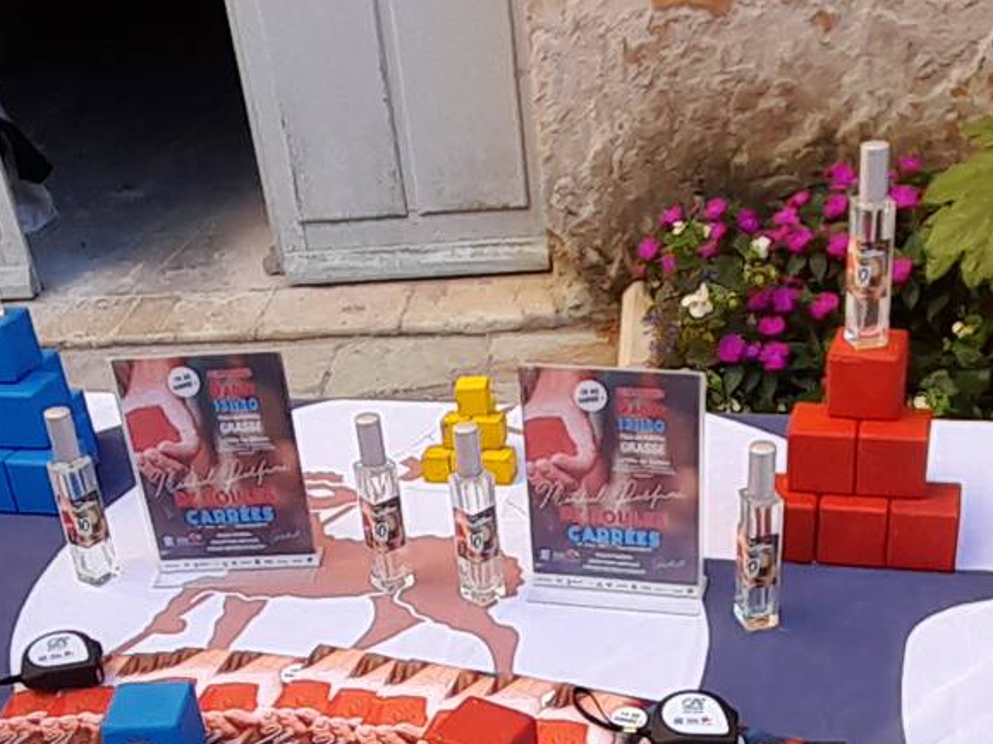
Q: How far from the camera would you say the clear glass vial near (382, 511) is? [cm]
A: 140.0 centimeters
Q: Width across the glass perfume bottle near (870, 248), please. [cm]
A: 3.2 centimeters
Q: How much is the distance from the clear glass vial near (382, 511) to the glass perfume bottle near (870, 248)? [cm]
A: 46.6 centimeters
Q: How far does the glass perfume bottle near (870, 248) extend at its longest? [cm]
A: 16.0 centimeters
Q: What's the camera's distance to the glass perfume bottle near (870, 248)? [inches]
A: 49.3 inches
